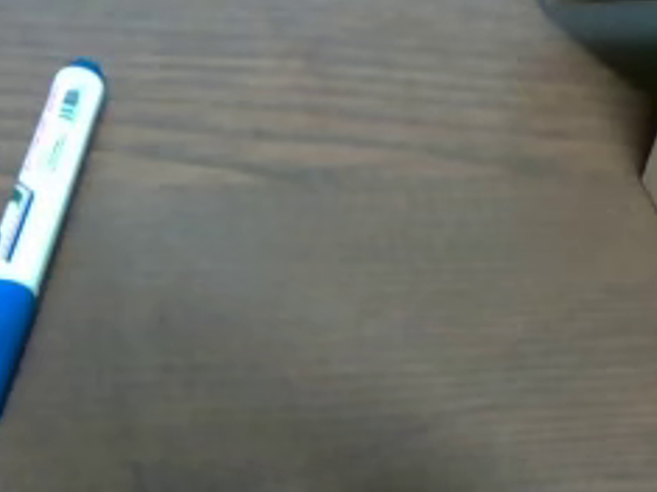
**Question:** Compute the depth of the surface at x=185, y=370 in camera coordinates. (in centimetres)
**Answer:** Approximately 26.7 centimetres

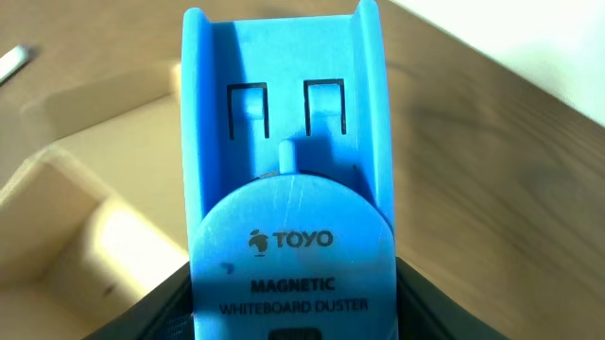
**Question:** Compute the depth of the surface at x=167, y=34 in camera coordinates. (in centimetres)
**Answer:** Approximately 35.4 centimetres

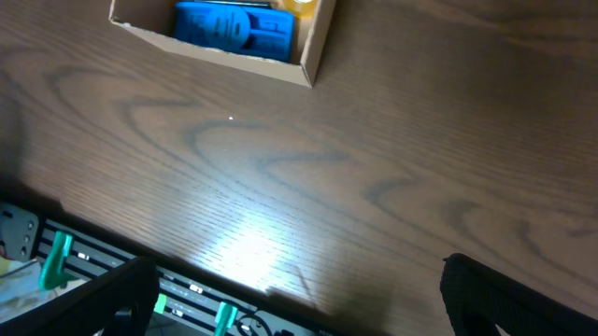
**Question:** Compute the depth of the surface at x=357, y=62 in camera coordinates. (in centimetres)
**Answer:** Approximately 35.2 centimetres

